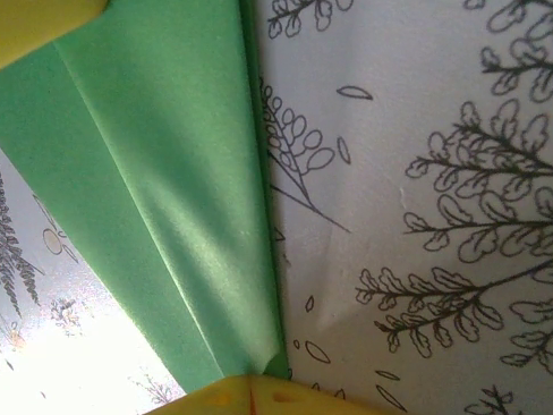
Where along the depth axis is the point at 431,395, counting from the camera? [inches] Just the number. 2.7
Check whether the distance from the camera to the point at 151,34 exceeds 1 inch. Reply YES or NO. YES
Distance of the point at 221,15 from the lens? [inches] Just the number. 2.5
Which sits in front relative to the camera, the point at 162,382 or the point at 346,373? point at 346,373
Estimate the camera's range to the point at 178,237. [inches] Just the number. 3.3
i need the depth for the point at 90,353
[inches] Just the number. 5.1
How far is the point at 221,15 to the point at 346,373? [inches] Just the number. 2.4
